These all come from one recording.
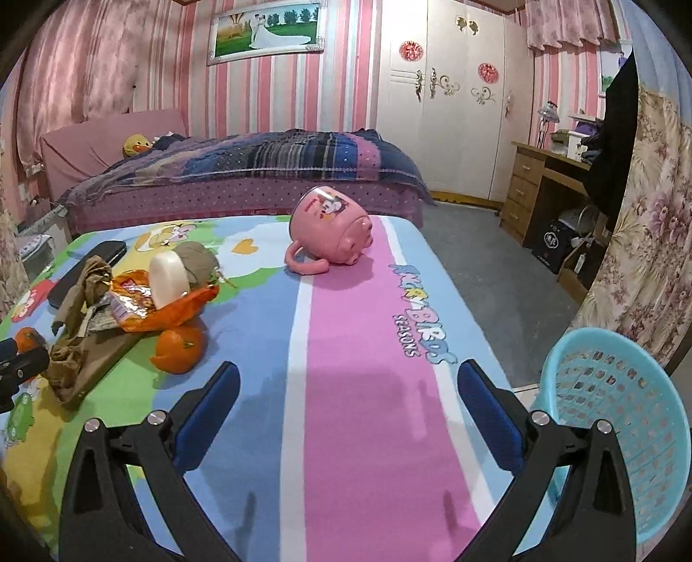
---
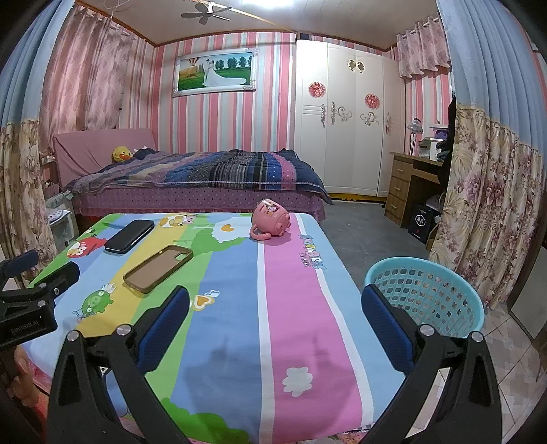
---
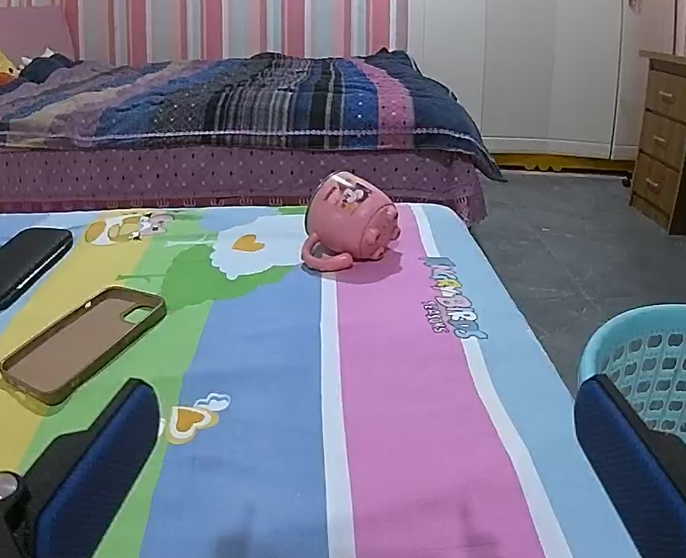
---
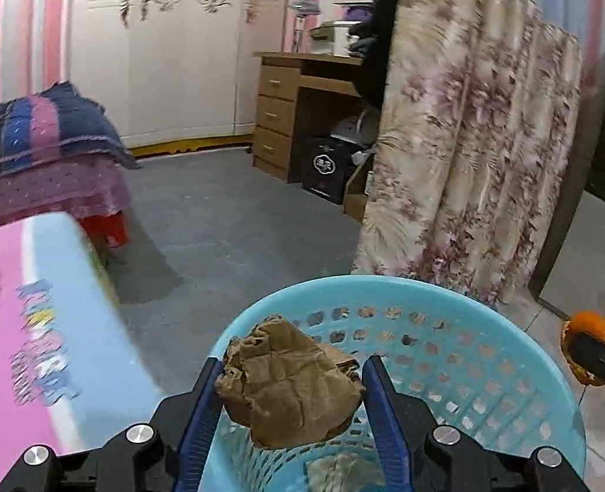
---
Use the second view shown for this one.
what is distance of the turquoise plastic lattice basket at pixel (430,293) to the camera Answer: 35.9 centimetres
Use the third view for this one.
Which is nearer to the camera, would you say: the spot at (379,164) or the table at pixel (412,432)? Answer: the table at pixel (412,432)
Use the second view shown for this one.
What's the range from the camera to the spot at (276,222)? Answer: 48.0 centimetres
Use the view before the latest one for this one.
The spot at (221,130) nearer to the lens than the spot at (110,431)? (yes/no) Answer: no
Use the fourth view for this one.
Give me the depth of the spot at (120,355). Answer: 21.0 centimetres
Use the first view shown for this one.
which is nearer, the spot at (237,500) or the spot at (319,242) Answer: the spot at (237,500)
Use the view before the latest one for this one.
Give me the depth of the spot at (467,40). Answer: 232.1 centimetres
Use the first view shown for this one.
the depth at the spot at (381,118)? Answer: 197.4 centimetres
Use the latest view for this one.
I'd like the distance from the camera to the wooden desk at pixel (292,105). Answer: 184.4 centimetres
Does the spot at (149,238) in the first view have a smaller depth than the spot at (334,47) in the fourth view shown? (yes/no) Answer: yes
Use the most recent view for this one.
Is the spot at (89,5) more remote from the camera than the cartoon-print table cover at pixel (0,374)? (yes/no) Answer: yes
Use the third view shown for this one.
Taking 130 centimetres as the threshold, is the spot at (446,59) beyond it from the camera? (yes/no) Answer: yes
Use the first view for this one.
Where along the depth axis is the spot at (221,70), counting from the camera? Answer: 206.2 centimetres
